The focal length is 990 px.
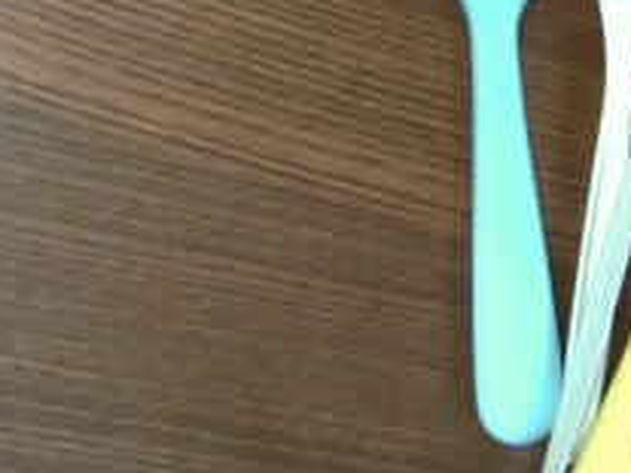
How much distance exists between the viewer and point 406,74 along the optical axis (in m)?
0.242

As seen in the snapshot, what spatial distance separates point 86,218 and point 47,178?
0.013 metres

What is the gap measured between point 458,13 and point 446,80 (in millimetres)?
17

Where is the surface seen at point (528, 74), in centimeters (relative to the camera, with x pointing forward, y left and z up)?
(24.7, -5.4, 4.1)

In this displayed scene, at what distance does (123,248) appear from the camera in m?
0.233

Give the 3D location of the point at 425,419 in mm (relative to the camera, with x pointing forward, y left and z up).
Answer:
(245, -27, -44)

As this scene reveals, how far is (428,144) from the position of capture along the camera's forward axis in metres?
0.243

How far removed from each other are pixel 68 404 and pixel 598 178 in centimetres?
13.6

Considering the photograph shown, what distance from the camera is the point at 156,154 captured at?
0.233m

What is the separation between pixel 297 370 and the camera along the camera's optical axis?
0.240 metres

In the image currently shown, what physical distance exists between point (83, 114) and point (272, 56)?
46 mm

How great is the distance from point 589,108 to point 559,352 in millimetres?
62

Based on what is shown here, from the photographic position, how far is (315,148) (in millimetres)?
239

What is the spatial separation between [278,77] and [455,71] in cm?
4.4

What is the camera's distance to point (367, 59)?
0.788 ft

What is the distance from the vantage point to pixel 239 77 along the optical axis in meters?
0.236

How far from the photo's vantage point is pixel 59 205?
231 mm

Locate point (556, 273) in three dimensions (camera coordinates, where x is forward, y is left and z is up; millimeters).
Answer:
(249, -61, -9)
